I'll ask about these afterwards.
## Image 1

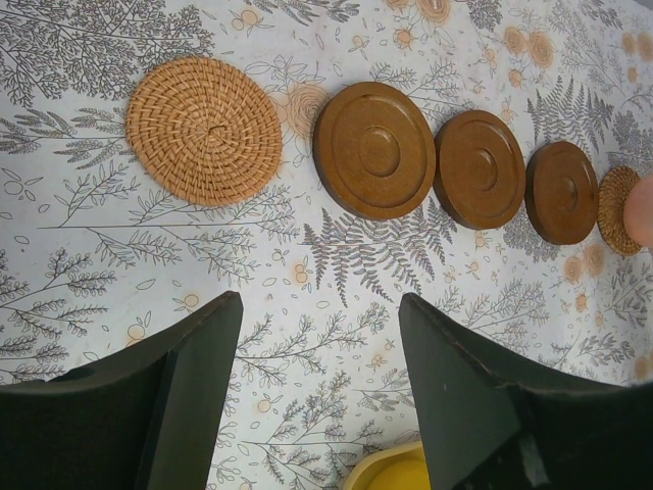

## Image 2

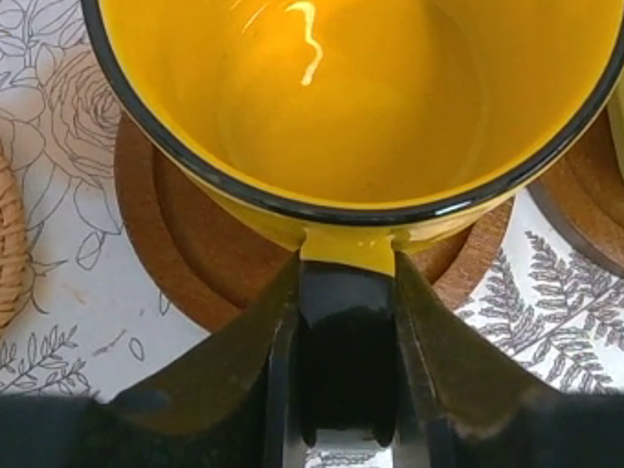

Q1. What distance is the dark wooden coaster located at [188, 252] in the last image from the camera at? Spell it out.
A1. eight inches

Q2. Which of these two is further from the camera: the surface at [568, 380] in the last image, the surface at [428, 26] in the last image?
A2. the surface at [568, 380] in the last image

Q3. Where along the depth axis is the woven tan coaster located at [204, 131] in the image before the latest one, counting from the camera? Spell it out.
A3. ten inches

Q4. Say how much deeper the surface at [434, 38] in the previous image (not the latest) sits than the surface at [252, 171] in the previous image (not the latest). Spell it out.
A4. three inches

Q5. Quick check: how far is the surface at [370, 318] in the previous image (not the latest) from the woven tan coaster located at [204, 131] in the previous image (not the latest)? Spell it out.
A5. seven inches

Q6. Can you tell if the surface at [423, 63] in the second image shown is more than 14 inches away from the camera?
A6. nope

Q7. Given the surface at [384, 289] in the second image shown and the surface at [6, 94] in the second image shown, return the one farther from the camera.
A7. the surface at [6, 94] in the second image shown

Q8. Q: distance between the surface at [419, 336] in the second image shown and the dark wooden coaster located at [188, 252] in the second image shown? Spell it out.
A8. four inches

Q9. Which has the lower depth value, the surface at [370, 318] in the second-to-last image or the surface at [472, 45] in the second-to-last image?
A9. the surface at [370, 318] in the second-to-last image

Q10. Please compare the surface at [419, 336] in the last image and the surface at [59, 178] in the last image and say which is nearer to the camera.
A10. the surface at [419, 336] in the last image

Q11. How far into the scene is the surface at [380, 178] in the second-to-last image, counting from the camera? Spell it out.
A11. twelve inches

